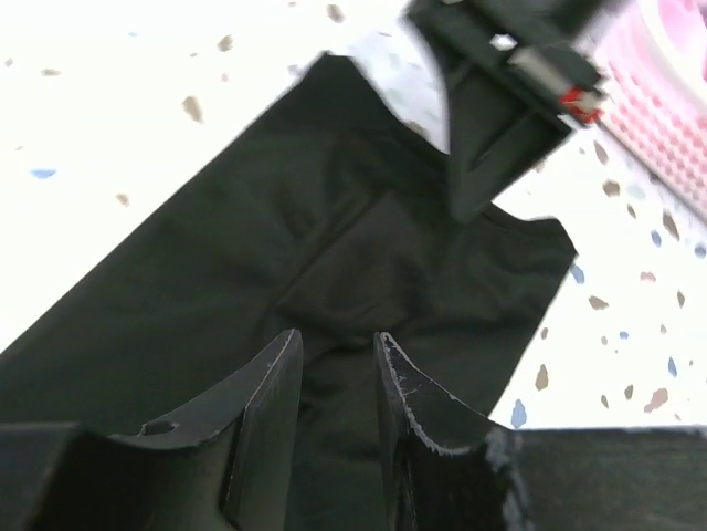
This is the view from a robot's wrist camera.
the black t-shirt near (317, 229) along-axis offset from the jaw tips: 11.9 cm.
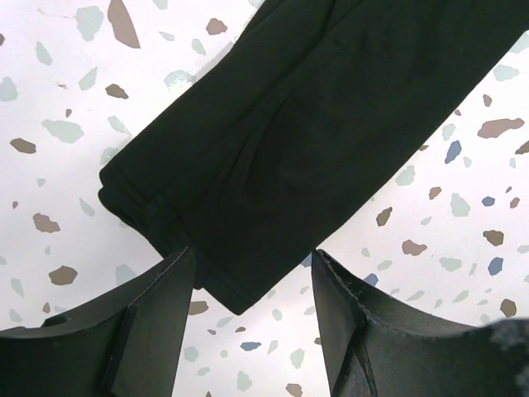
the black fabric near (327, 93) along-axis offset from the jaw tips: 9.6 cm.
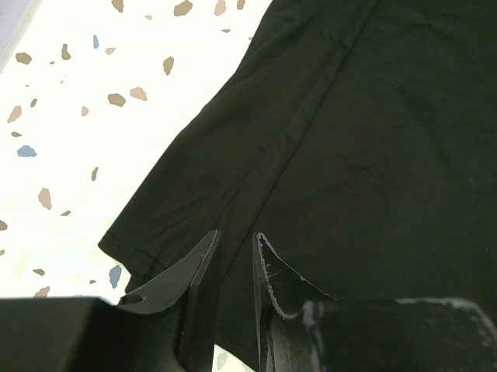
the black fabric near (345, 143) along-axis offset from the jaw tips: 11.9 cm.
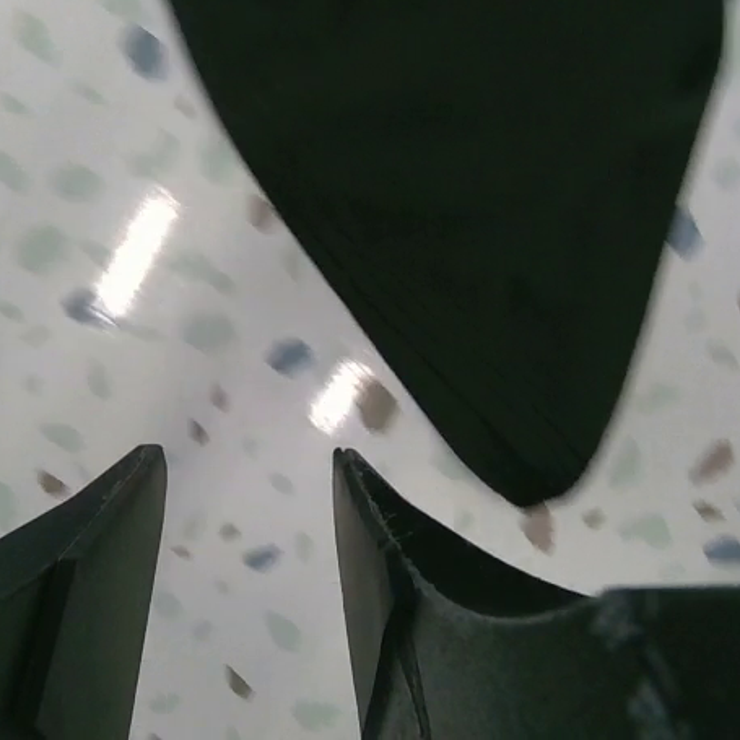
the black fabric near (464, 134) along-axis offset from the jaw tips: 11.3 cm.
